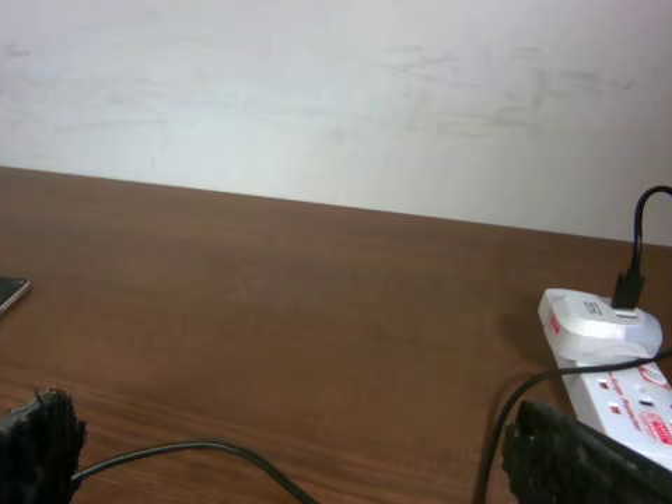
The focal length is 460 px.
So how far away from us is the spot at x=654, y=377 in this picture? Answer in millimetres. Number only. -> 340
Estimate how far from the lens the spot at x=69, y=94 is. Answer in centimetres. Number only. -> 60.8
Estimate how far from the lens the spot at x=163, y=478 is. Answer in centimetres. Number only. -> 25.9
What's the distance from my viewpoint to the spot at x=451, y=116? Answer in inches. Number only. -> 22.1
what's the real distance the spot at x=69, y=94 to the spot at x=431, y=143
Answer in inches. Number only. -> 19.8
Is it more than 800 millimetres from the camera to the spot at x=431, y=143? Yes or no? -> No
